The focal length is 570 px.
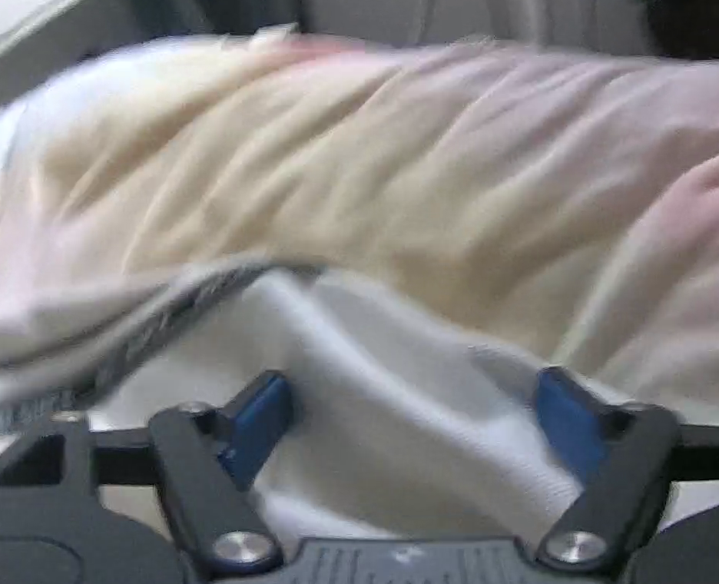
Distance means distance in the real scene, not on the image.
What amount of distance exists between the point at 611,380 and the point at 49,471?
15.6 cm

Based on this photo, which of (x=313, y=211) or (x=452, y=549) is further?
(x=313, y=211)

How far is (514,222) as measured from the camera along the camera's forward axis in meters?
0.199

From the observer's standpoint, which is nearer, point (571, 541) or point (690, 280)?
point (571, 541)

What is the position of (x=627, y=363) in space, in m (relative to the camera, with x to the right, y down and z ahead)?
(0.085, 0.024, 0.166)

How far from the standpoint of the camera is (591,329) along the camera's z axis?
0.575ft

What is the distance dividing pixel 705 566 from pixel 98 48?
6.535 ft

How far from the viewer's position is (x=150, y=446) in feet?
0.294

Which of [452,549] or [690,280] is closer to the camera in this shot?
[452,549]

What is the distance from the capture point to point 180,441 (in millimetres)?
86

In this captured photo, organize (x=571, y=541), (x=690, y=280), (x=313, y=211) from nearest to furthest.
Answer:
(x=571, y=541)
(x=690, y=280)
(x=313, y=211)

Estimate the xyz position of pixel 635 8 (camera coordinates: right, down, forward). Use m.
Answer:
(0.453, -0.470, 0.777)

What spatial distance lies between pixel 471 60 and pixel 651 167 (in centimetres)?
11.7

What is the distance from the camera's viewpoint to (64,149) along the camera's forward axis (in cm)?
32.2

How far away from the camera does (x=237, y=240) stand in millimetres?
241

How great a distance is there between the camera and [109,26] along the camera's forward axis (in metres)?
1.615

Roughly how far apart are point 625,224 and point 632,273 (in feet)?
0.063

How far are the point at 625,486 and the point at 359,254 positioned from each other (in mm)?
159

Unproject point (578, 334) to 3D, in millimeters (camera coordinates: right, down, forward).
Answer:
(71, 15, 176)

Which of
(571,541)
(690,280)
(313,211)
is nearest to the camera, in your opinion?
(571,541)

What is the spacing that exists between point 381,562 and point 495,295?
0.486 feet

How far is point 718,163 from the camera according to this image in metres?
0.179

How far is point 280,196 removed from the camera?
0.243m
